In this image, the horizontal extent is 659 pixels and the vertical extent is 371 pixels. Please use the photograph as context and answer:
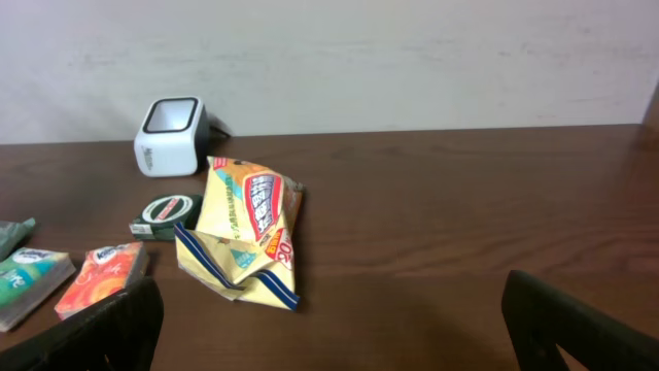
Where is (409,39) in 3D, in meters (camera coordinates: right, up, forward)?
(0.132, 0.231, 0.532)

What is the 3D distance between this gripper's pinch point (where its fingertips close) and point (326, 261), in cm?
24.5

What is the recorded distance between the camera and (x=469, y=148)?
1.754 ft

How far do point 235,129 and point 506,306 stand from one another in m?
0.58

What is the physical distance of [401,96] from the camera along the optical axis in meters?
0.58

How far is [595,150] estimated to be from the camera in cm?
50.8

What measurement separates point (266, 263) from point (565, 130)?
58.0cm

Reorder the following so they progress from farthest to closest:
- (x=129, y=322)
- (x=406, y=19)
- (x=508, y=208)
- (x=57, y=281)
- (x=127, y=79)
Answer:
1. (x=127, y=79)
2. (x=406, y=19)
3. (x=508, y=208)
4. (x=57, y=281)
5. (x=129, y=322)

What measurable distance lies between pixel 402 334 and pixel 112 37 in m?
0.61

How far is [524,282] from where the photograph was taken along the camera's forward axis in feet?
0.28

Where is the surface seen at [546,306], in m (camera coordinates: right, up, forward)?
(0.051, -0.029, 0.077)

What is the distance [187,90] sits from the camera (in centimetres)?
58.0

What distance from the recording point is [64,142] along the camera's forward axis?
0.64 metres

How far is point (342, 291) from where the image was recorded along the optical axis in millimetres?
303

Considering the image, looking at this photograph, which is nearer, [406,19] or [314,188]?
[314,188]

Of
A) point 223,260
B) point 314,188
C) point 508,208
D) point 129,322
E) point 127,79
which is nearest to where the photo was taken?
point 129,322

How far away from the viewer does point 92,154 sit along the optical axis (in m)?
0.59

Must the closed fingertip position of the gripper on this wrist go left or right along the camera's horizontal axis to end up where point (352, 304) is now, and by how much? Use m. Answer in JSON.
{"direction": "right", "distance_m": 0.023}

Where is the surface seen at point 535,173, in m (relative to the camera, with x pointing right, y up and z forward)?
(0.291, 0.015, 0.461)

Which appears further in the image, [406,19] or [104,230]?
[406,19]

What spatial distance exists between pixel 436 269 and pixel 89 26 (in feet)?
2.05

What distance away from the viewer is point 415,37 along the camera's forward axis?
53.0 cm

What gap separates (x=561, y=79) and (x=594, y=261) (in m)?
0.38

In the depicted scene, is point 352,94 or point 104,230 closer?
point 104,230

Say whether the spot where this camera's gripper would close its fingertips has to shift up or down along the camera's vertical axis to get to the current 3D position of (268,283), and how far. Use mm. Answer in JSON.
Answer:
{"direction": "down", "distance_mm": 48}

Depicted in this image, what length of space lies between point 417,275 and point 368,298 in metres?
0.06

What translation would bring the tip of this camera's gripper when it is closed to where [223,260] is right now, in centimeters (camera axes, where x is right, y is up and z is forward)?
(-8.4, -2.7, 17.8)
